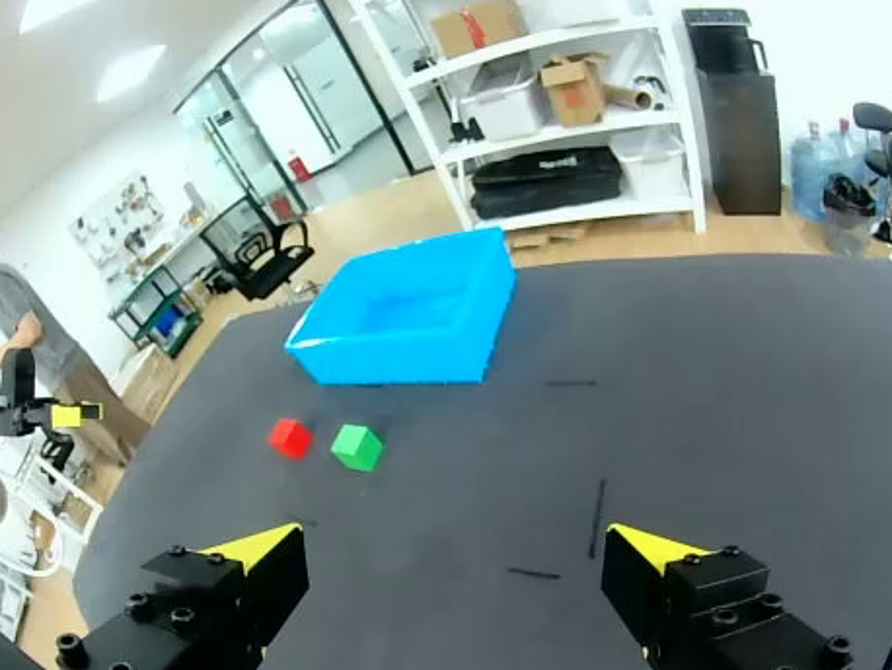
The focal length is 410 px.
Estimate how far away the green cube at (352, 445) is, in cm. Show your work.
True span ≈ 4.5 cm
Endpoints: (335, 437), (379, 459)
Apparent span = √((379 − 335)² + (459 − 437)²) = 49 px
Distance from the camera = focal length × true span / apparent span = 410 × 4.5 / 49 = 37.7 cm
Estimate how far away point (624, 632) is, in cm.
20.3
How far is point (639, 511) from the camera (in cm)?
25.1
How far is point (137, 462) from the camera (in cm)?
58.0
